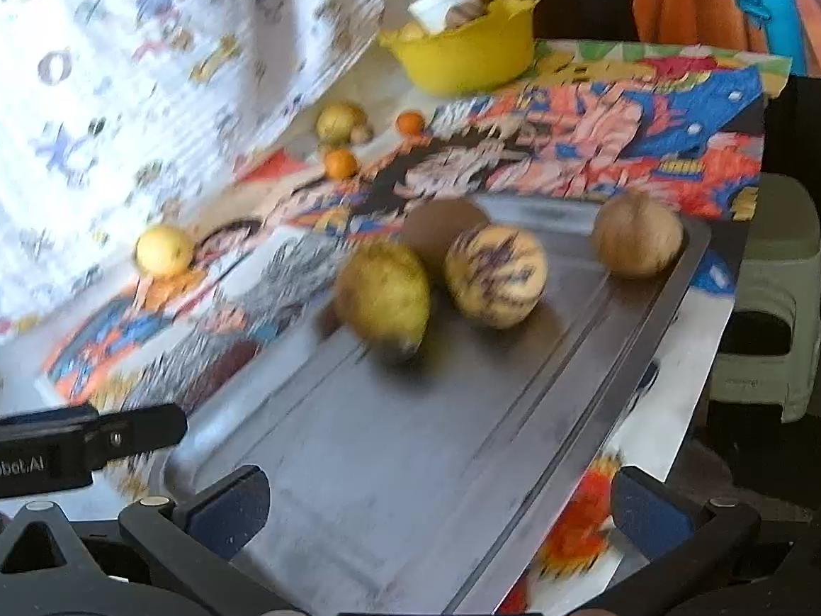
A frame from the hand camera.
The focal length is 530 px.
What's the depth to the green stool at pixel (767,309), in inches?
27.7 inches
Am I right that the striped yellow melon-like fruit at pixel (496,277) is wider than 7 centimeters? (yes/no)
no
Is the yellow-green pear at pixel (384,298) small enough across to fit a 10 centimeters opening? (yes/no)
yes
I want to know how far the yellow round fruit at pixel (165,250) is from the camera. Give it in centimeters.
44.4 centimeters
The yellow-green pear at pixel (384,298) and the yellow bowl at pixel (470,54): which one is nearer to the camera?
the yellow-green pear
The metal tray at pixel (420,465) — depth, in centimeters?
22.6 centimeters
